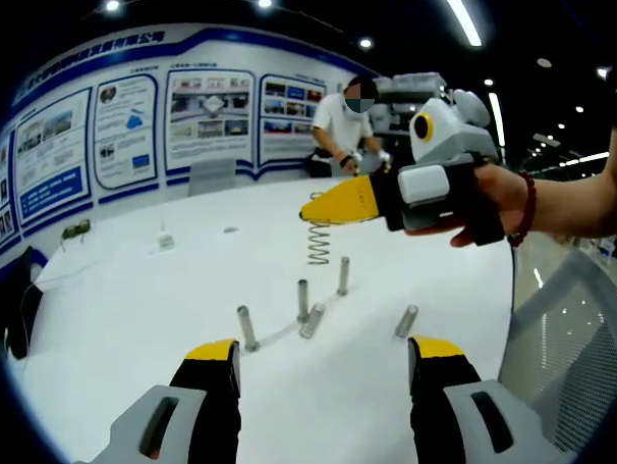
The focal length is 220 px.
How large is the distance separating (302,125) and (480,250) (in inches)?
100.56

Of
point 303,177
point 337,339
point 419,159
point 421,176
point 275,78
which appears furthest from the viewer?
point 303,177

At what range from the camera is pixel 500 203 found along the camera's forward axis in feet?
0.434

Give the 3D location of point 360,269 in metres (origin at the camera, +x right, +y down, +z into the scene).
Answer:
(0.092, 0.066, 0.368)

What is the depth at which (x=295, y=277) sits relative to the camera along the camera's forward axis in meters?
0.347

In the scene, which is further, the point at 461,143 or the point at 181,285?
the point at 181,285

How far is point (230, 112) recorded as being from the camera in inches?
75.12

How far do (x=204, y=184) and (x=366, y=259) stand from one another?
5.427ft

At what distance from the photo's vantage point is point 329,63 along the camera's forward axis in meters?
2.364

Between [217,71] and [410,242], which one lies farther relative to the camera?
[217,71]

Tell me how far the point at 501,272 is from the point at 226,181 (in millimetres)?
1804

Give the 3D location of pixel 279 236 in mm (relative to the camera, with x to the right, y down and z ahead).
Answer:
(-69, 9, 508)

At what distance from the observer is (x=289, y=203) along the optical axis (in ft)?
2.614

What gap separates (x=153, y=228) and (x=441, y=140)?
2.381 feet

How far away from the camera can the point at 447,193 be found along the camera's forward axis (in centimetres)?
11.5

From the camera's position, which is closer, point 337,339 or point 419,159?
point 419,159

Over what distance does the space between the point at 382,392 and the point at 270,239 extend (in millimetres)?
392

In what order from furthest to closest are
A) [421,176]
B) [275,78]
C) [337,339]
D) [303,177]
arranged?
[303,177] → [275,78] → [337,339] → [421,176]

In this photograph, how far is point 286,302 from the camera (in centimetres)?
28.9

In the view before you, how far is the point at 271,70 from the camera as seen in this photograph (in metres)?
1.966

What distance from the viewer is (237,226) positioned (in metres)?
0.559

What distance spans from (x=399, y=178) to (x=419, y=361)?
4.09 inches

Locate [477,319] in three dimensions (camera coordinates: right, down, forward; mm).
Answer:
(244, 126, 224)
